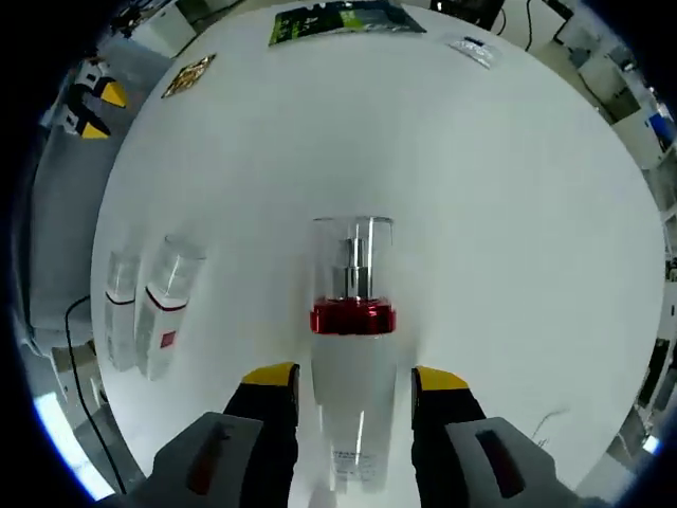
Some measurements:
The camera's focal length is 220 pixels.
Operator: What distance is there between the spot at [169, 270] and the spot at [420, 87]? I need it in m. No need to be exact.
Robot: 0.21 m
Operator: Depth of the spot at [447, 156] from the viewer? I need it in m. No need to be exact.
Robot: 0.12 m
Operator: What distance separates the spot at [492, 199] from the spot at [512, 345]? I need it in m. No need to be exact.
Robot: 0.10 m
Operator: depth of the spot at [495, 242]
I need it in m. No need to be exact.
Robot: 0.12 m
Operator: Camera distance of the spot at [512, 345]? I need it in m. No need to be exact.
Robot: 0.12 m
